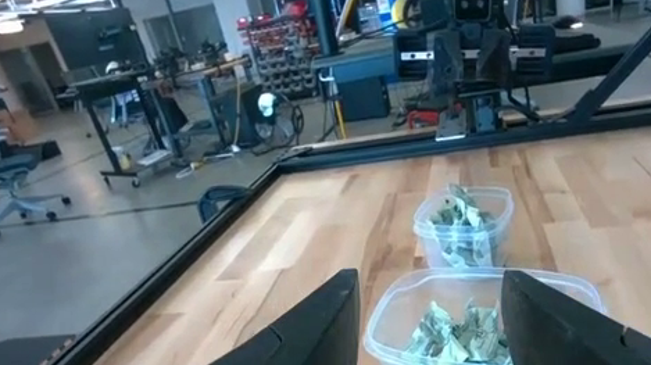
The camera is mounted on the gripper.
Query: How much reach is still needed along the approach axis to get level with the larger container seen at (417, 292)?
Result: Roughly 0.175 metres
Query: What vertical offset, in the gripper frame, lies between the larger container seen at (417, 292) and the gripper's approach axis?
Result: Down: 0.102 metres
